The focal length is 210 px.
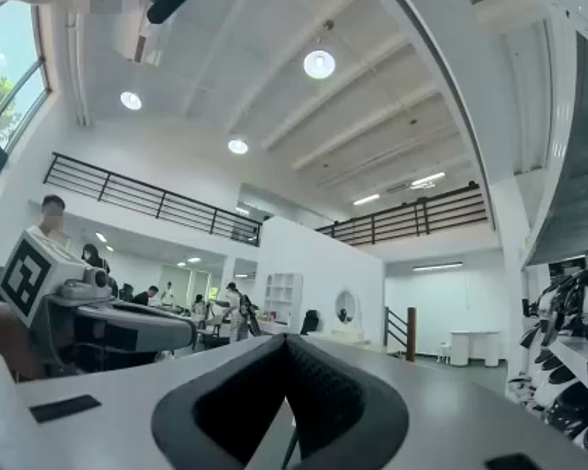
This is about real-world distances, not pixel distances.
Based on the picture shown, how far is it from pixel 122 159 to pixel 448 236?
8.433m

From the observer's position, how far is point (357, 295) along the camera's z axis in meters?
3.660

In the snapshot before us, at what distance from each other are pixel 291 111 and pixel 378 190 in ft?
15.550

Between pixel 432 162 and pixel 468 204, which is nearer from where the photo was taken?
pixel 468 204

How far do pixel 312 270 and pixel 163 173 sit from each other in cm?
498.3

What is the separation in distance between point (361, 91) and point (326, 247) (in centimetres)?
425.1

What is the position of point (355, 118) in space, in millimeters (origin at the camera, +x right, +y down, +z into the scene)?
(1862, -3496, 5813)

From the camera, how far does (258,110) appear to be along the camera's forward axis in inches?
229.73

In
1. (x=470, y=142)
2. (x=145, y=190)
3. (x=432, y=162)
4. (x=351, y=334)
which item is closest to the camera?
(x=470, y=142)

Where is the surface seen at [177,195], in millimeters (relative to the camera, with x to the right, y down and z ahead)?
(-3327, -1128, 5576)

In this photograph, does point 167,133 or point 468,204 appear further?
point 167,133

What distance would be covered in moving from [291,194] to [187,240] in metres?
4.214

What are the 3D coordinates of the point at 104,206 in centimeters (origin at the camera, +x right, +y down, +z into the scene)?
(-489.6, -73.0, 438.5)

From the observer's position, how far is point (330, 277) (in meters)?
4.251

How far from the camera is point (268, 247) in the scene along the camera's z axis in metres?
6.343

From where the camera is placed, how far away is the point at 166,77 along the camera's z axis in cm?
436.2

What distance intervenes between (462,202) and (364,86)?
3.754 metres

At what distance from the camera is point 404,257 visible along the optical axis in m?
4.721

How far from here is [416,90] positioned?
4.542 meters

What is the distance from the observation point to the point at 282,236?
593.1cm

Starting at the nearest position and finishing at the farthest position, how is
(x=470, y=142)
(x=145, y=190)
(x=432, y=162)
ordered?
(x=470, y=142) → (x=145, y=190) → (x=432, y=162)

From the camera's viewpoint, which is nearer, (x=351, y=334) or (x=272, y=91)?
(x=351, y=334)

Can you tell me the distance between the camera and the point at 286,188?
26.419ft
